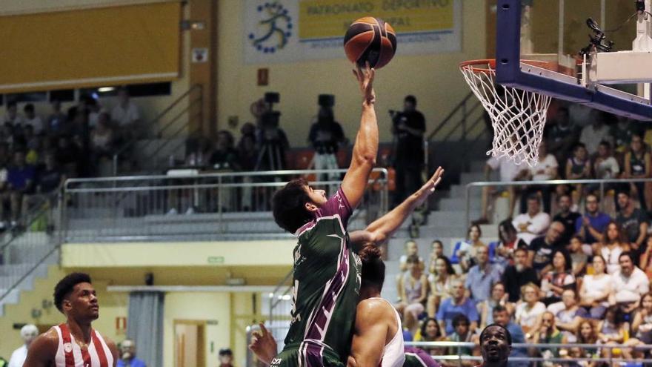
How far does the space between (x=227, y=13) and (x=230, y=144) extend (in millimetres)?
3371

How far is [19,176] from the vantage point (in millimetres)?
19609

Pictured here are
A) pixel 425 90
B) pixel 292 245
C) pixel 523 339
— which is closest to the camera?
pixel 523 339

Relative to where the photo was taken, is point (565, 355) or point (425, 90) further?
point (425, 90)

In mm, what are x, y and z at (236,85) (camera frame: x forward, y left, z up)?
(20516, 1544, 1692)

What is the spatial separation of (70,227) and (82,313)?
11.8 meters

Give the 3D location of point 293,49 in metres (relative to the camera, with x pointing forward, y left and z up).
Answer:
(20.19, 0.56, 2.28)

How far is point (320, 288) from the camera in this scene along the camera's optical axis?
545cm

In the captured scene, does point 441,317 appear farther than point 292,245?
No

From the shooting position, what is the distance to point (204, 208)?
682 inches

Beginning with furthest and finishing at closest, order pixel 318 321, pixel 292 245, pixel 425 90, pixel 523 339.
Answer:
pixel 425 90
pixel 292 245
pixel 523 339
pixel 318 321

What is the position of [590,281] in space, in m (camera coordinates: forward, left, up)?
(12.79, -2.85, -1.05)

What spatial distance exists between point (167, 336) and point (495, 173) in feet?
20.3

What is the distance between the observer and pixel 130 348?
1502cm

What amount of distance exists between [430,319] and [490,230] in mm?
2039

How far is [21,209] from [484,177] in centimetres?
769

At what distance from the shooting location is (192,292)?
1877cm

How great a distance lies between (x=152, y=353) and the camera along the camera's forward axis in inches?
699

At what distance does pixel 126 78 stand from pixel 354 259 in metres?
16.1

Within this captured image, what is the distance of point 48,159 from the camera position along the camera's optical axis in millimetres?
19531

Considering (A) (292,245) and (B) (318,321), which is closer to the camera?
(B) (318,321)

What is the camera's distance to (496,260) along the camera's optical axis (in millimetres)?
13703

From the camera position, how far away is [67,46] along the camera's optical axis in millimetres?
21797
